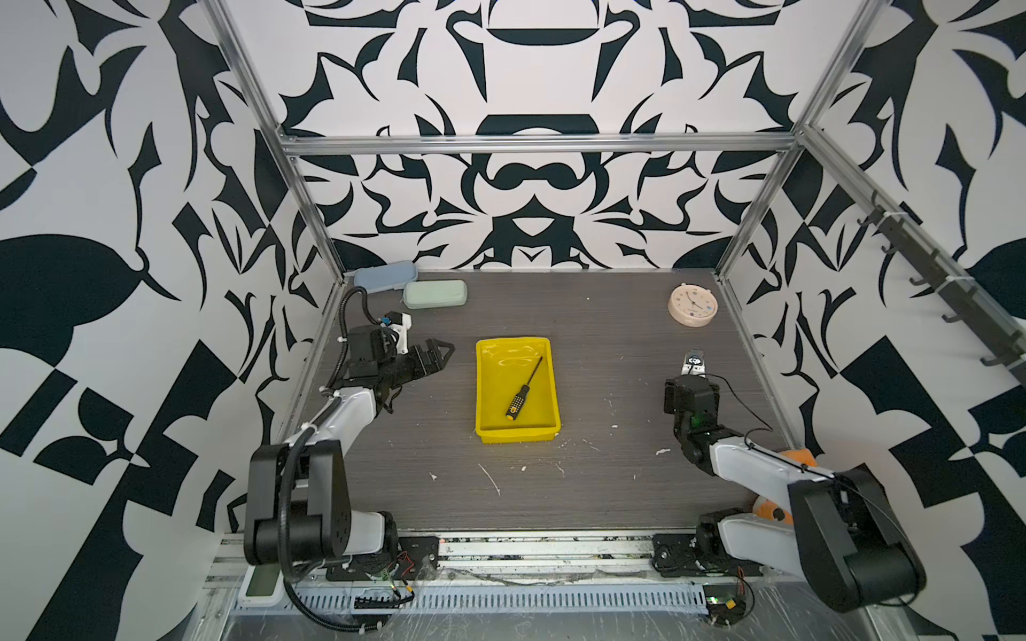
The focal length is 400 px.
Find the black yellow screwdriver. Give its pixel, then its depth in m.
(516, 403), 0.930 m
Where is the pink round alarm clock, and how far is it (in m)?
(692, 305), 1.122 m
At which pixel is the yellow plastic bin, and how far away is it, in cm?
(518, 399), 93.3 cm
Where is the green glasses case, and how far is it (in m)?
(417, 296), 1.145 m
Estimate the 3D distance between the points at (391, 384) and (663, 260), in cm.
90.5
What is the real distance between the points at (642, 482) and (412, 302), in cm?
73.2
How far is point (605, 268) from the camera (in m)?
1.281
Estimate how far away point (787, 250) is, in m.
1.003
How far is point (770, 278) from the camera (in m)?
1.062
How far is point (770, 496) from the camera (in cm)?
53.2
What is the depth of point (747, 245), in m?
1.170
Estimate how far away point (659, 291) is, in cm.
114.6
